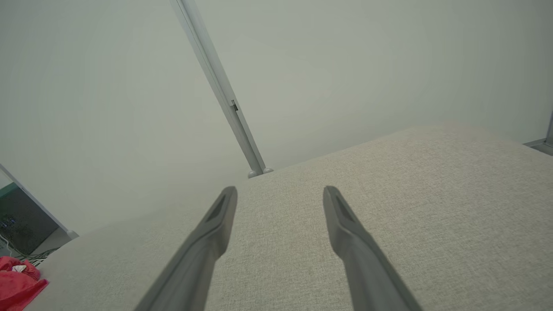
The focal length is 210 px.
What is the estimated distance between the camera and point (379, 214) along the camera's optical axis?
25.9 cm

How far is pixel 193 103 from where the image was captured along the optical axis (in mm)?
698

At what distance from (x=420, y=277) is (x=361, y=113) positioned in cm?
58.1

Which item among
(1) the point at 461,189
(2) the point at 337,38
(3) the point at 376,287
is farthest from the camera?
(2) the point at 337,38

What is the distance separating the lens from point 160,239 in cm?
37.7

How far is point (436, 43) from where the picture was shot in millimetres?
568

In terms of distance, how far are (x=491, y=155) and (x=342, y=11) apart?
0.493 m

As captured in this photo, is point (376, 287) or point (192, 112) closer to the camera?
point (376, 287)

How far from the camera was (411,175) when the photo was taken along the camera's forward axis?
303 mm

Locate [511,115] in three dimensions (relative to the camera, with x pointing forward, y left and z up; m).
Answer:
(0.642, -0.758, 0.182)

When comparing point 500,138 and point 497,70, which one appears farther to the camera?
point 497,70

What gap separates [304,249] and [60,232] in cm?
244.1

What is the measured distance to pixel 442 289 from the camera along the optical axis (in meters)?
0.174

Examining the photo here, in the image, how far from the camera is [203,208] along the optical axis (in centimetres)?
42.4

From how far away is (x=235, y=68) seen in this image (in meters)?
0.630

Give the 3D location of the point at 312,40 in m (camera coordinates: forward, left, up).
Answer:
(0.583, -0.102, 0.365)

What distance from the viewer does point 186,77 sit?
0.660 meters

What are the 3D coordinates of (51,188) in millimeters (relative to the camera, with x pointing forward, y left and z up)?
(882, 968, -68)

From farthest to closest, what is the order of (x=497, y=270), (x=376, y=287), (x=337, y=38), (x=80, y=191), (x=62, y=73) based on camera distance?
1. (x=80, y=191)
2. (x=62, y=73)
3. (x=337, y=38)
4. (x=497, y=270)
5. (x=376, y=287)

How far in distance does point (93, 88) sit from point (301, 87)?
2.217 feet

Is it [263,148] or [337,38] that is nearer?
[337,38]

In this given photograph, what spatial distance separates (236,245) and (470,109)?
0.810 m

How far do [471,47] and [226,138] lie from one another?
2.563 ft
